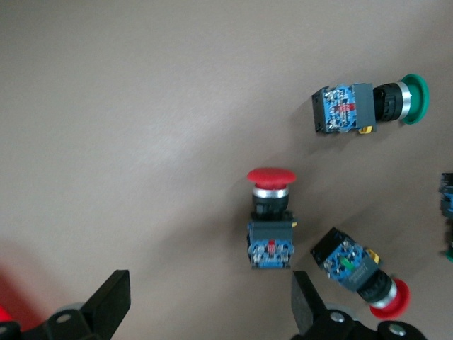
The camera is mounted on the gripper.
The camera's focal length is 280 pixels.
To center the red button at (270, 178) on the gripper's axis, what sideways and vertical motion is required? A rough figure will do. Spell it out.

right four centimetres, up five centimetres

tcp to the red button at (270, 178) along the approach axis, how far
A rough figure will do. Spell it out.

five centimetres

